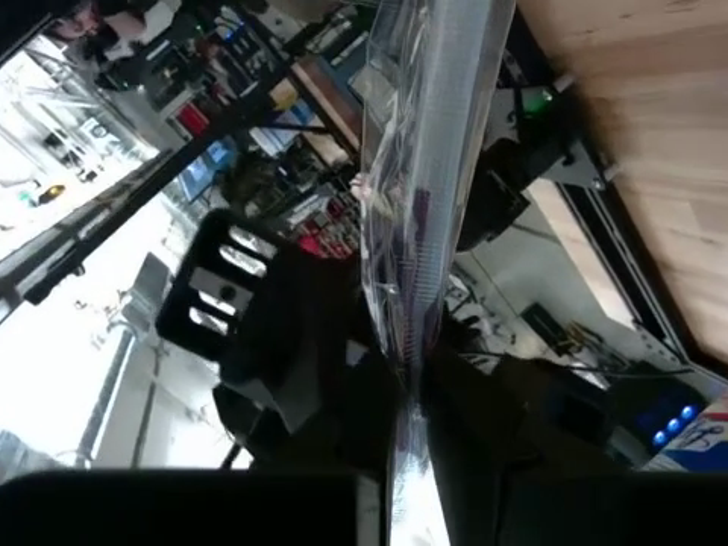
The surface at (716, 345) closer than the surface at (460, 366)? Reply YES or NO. NO
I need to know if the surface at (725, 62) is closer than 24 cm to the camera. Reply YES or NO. NO
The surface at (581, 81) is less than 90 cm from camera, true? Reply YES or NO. YES
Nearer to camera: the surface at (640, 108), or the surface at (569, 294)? the surface at (640, 108)
